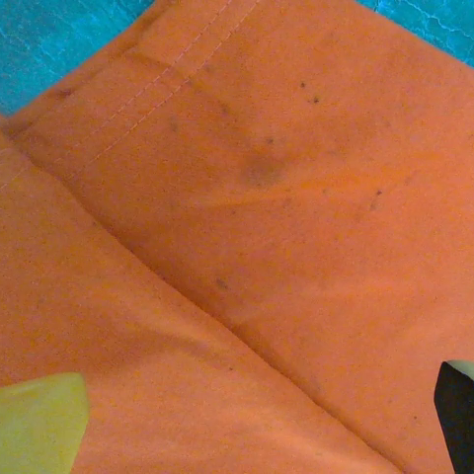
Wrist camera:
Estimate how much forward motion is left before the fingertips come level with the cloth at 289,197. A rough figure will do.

3 inches.

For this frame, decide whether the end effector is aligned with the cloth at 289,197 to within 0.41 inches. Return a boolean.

False

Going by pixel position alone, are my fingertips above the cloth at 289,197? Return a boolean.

False.

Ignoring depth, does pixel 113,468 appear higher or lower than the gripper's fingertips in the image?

Lower.

